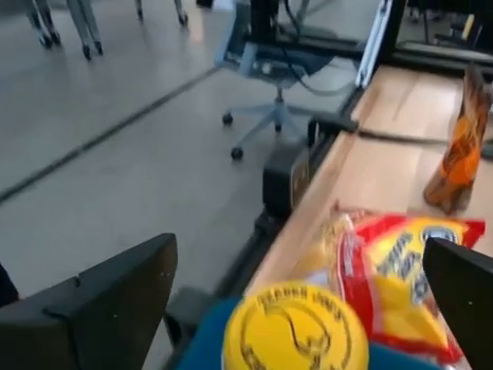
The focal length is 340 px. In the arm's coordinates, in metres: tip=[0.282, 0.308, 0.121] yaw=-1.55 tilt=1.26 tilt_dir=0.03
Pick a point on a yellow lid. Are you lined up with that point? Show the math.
Yellow lid: at (307, 328)
Spot straight below the gripper: (301, 283)
Error right in the picture ≈ 0.002 m
Error up in the picture ≈ -0.017 m
Picture right, in the arm's axes = (cos(yaw), sin(yaw)) = (cos(-1.55), sin(-1.55)) = (0.021, -1.000)
Picture up, in the arm's axes = (-sin(yaw), cos(yaw)) = (1.000, 0.021)
Move = error right × picture right + error up × picture up = 0.002 × (0.021, -1.000) + (-0.017) × (1.000, 0.021) = (-0.017, -0.002) m
Goal = tip + move = (0.282, 0.308) + (-0.017, -0.002) = (0.265, 0.306) m
Distance to move = √((-0.017)² + (-0.002)²) = 0.017 m
Lined up (within 0.02 m)? 0.017 < 0.02, so yes
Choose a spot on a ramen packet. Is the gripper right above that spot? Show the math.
Ramen packet: at (361, 260)
Spot straight below the gripper: (301, 283)
Error right in the picture ≈ 0.042 m
Error up in the picture ≈ 0.059 m
Picture right, in the arm's axes = (cos(yaw), sin(yaw)) = (cos(-1.55), sin(-1.55)) = (0.021, -1.000)
Picture up, in the arm's axes = (-sin(yaw), cos(yaw)) = (1.000, 0.021)
Move = error right × picture right + error up × picture up = 0.042 × (0.021, -1.000) + 0.059 × (1.000, 0.021) = (0.060, -0.041) m
Goal = tip + move = (0.282, 0.308) + (0.060, -0.041) = (0.342, 0.267) m
Distance to move = √(0.060² + (-0.041)²) = 0.073 m
Lined up (within 0.02 m)? 0.073 ≥ 0.02, so no
